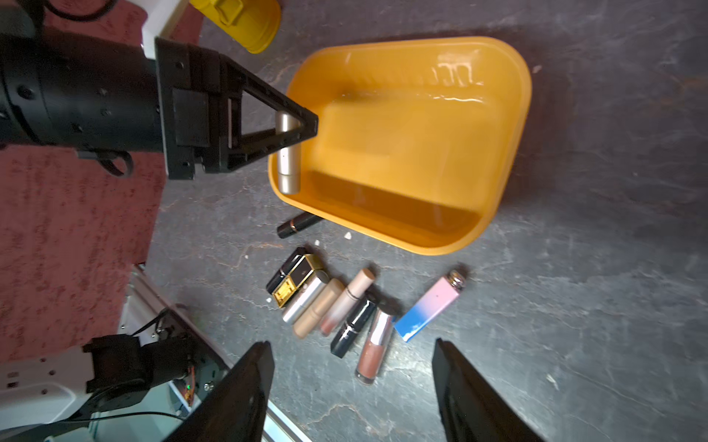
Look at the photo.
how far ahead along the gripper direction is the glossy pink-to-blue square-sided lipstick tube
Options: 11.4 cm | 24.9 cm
11.4 cm
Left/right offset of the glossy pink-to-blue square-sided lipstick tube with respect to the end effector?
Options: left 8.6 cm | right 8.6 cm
right 8.6 cm
